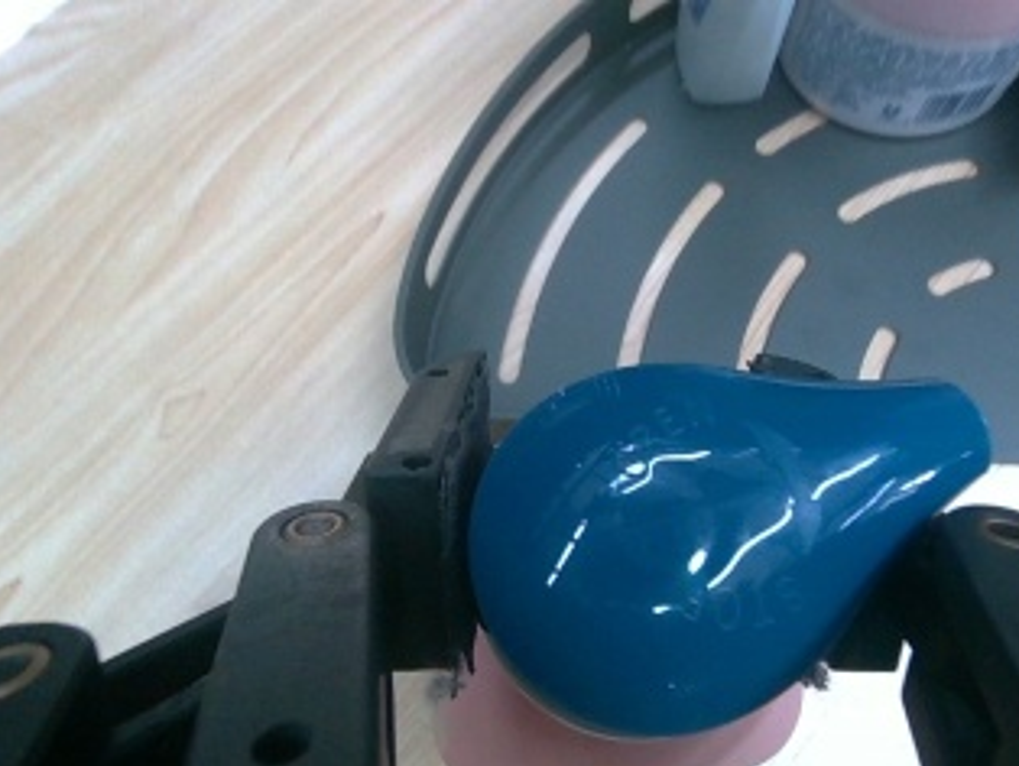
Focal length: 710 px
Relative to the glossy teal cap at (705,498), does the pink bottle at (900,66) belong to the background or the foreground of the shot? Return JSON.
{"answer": "the background"}

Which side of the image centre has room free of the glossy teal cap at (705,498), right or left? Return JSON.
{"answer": "left"}

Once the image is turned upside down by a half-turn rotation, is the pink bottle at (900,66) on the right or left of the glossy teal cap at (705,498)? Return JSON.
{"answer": "left"}

